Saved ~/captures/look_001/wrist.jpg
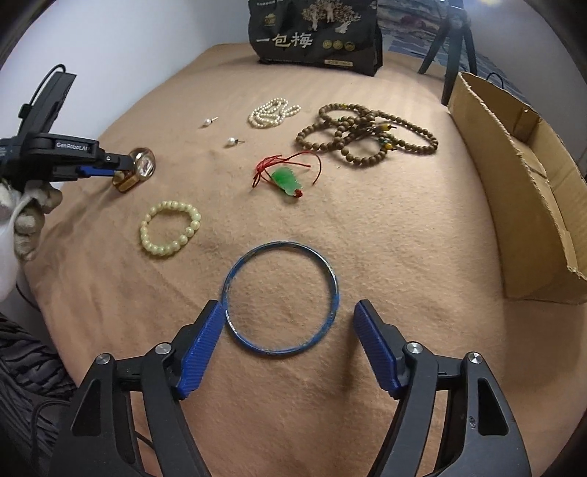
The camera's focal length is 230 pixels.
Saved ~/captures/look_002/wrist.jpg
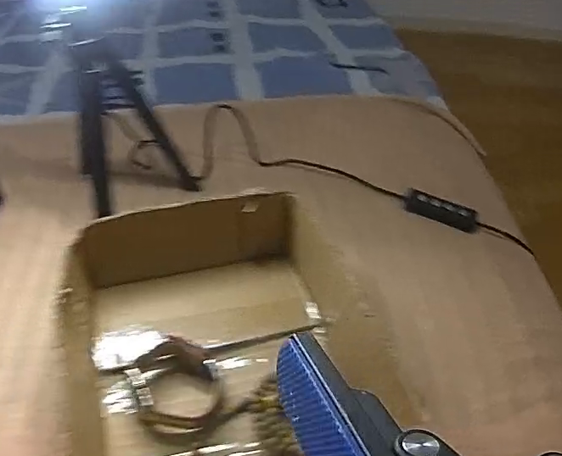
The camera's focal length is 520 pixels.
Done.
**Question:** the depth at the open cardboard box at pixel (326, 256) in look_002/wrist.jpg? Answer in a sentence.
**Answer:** Judging by eye, the open cardboard box at pixel (326, 256) in look_002/wrist.jpg is 13.7 inches from the camera.

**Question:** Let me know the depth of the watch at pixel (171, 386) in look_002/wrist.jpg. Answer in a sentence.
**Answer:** Seen from the camera, the watch at pixel (171, 386) in look_002/wrist.jpg lies at a depth of 12.6 inches.

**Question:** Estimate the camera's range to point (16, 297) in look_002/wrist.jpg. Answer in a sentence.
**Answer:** Relative to the camera, point (16, 297) in look_002/wrist.jpg sits at a depth of 14.5 inches.

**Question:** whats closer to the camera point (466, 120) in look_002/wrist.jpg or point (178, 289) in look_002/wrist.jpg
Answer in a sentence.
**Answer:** Of point (178, 289) in look_002/wrist.jpg and point (466, 120) in look_002/wrist.jpg, the one nearer the lens is point (178, 289) in look_002/wrist.jpg.

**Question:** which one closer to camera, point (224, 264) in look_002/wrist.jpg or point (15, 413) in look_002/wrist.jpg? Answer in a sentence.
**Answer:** Of point (224, 264) in look_002/wrist.jpg and point (15, 413) in look_002/wrist.jpg, the one in front from the camera's view is point (15, 413) in look_002/wrist.jpg.

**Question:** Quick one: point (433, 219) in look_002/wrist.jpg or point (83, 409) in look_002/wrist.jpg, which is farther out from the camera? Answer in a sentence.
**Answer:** Of point (83, 409) in look_002/wrist.jpg and point (433, 219) in look_002/wrist.jpg, the camera is farther from point (433, 219) in look_002/wrist.jpg.

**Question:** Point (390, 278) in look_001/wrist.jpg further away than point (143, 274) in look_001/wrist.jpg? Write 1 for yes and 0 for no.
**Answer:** 0

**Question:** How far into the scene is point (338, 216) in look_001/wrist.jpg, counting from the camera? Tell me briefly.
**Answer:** The camera depth at point (338, 216) in look_001/wrist.jpg is 5.8 inches.

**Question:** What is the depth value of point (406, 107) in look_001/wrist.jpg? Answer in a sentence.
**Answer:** From the lens, point (406, 107) in look_001/wrist.jpg is about 8.2 inches away.

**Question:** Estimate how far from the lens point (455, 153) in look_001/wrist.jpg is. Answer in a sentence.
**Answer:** From the lens, point (455, 153) in look_001/wrist.jpg is about 6.5 inches away.

